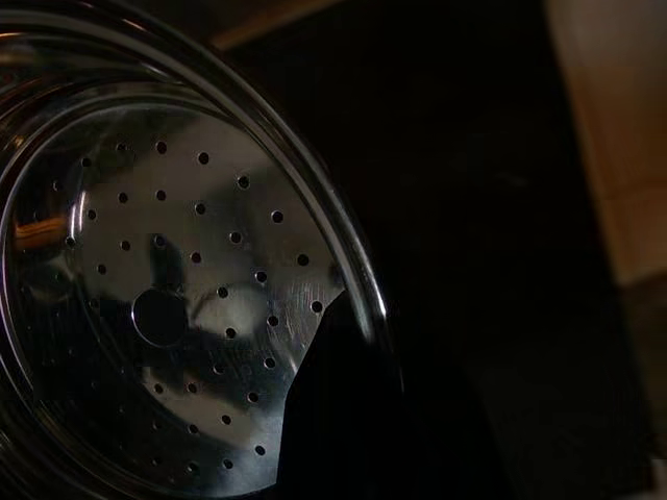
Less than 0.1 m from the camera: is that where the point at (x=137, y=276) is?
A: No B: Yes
A
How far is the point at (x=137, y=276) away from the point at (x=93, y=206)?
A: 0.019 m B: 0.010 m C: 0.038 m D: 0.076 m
C
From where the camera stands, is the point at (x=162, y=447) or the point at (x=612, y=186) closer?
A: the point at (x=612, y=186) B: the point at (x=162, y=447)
B
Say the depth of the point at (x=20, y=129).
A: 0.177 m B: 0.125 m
A
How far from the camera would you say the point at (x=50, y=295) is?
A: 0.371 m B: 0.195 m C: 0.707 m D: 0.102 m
B
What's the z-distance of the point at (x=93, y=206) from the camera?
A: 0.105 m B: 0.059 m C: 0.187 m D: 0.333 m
C
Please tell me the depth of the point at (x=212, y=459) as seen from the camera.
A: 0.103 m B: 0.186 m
B
